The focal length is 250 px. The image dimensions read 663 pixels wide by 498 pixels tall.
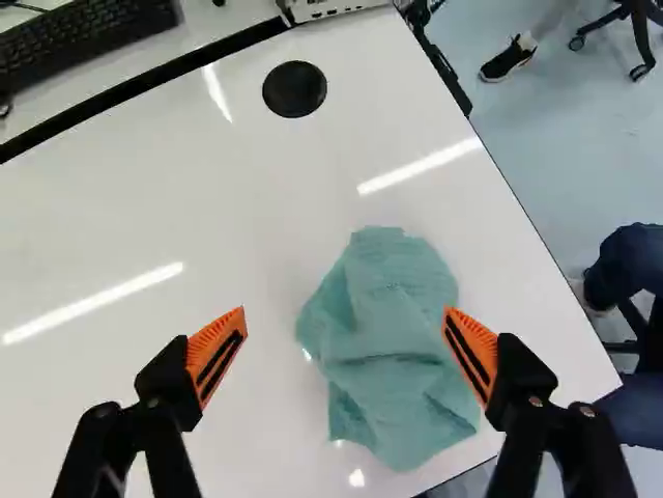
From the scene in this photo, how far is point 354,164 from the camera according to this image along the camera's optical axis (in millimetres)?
321

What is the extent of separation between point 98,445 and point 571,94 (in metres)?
1.833

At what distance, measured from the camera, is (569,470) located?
0.095 m

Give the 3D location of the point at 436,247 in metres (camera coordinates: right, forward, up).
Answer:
(0.116, 0.300, 0.014)

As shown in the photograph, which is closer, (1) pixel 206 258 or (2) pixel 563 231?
(1) pixel 206 258

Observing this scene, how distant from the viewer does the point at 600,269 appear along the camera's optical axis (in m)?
0.706

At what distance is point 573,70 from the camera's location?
3.887 feet

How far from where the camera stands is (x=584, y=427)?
0.092m

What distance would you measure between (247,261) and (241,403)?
0.524 ft

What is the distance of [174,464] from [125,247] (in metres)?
0.327

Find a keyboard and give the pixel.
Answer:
(78, 47)

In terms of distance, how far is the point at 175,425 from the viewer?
96mm

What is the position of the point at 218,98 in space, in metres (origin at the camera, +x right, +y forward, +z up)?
(-0.172, 0.343, 0.225)

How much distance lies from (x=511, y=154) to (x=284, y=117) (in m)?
1.203

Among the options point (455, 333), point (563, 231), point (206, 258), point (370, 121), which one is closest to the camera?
point (455, 333)

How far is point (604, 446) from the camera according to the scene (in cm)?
8.5

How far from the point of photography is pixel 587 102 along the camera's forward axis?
1.156m

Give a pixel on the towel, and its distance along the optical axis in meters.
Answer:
(388, 358), 0.223 meters

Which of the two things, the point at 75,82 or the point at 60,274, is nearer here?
the point at 60,274
